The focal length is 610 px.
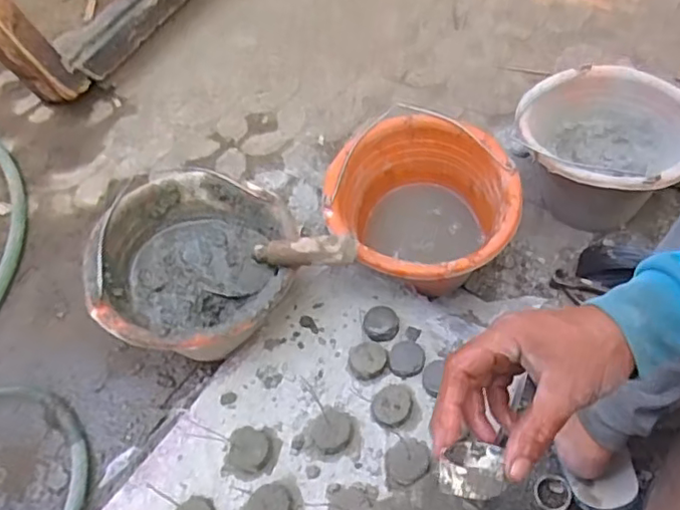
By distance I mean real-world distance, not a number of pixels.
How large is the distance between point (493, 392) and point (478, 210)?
1.566ft

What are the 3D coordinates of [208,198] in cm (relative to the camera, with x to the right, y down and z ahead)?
(-17.2, -7.6, 84.5)

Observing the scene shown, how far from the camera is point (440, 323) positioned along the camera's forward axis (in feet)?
2.526

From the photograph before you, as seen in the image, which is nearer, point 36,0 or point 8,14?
point 8,14

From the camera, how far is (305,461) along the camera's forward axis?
2.271ft

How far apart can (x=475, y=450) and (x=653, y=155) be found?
0.719 metres

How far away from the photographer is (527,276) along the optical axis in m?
0.867

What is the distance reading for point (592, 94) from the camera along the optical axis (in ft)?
2.919

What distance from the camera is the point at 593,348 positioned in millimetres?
345

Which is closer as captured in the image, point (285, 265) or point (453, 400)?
point (453, 400)

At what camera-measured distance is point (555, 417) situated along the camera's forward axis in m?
0.345

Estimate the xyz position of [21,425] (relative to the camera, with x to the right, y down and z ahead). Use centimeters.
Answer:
(-39.0, 21.2, 82.4)

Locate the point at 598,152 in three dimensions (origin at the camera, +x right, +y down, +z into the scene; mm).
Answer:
(419, -168, 941)

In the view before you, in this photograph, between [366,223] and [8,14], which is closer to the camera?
[366,223]

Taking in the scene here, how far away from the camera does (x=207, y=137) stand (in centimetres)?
109.9

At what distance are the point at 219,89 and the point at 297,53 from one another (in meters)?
0.185

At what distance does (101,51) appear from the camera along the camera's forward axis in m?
1.139

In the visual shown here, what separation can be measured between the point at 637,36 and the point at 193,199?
93.8 cm

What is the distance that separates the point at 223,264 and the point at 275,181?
0.244 meters

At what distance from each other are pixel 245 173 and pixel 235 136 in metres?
0.100

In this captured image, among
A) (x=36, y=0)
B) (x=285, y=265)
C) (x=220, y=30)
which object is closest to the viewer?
(x=285, y=265)

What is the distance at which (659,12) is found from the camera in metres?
1.216

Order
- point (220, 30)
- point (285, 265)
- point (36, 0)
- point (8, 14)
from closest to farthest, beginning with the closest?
point (285, 265)
point (8, 14)
point (220, 30)
point (36, 0)
